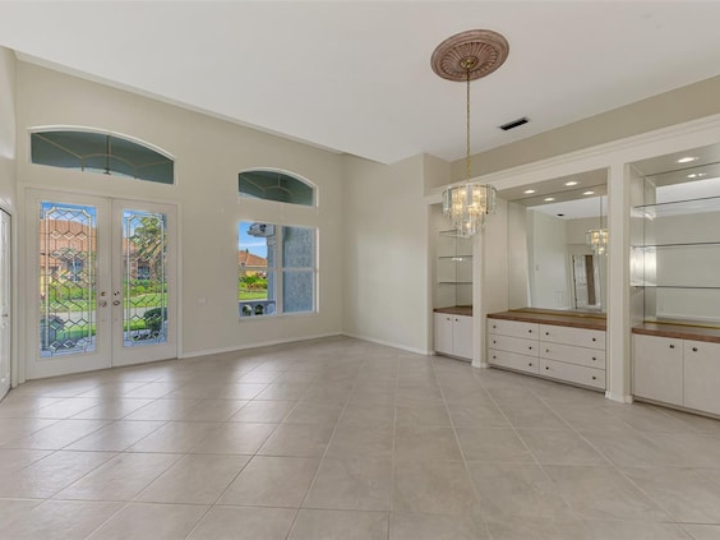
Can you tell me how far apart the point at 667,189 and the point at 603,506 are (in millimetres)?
3845

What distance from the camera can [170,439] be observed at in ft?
9.64

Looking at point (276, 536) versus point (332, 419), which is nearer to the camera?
point (276, 536)

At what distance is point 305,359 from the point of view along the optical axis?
5559 mm

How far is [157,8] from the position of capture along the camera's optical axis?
2660mm

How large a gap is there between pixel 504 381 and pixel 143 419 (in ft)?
13.8

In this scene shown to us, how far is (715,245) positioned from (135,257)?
7872 millimetres

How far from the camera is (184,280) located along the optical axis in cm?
582

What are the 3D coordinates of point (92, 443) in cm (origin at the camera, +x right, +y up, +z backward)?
(-226, -147, -291)

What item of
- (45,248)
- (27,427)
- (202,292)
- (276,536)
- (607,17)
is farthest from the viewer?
(202,292)

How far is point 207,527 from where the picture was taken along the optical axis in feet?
6.23

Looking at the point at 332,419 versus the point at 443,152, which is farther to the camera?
the point at 443,152

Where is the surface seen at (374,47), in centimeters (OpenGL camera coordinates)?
(15, 204, -299)

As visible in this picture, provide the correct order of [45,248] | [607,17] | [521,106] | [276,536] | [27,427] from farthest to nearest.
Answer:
[45,248], [521,106], [27,427], [607,17], [276,536]

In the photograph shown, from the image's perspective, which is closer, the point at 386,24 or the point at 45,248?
the point at 386,24

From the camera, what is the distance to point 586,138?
4133 millimetres

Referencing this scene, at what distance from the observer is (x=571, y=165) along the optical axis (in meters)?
3.92

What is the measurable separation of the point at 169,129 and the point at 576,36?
19.4ft

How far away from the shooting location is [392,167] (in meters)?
6.41

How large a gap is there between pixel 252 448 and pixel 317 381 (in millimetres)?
1704

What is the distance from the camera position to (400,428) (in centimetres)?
303

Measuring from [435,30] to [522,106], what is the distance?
1818mm

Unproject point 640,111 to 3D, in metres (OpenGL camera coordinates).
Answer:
(3.33, 1.88, -3.67)
